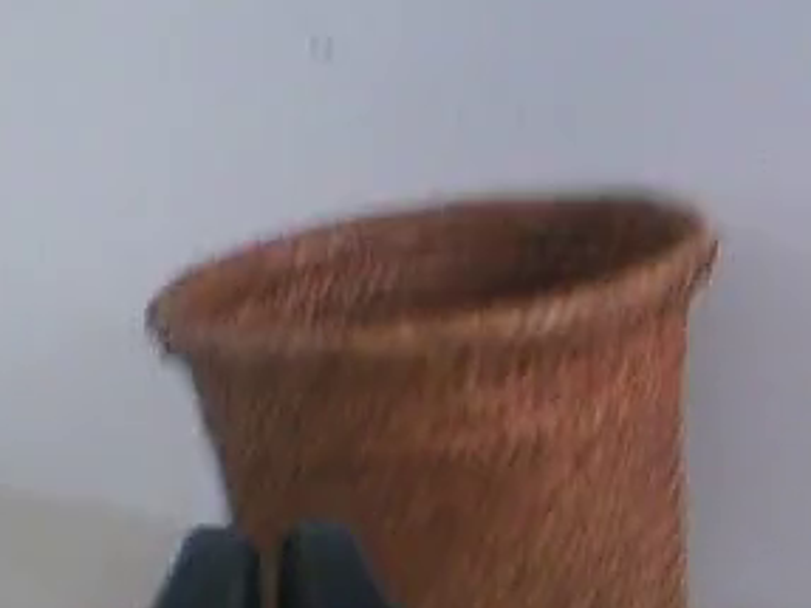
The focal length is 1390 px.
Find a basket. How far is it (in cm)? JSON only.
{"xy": [447, 380], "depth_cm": 53.5}
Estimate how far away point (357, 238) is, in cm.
75.3
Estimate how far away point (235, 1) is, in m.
0.86
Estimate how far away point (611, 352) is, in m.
0.54
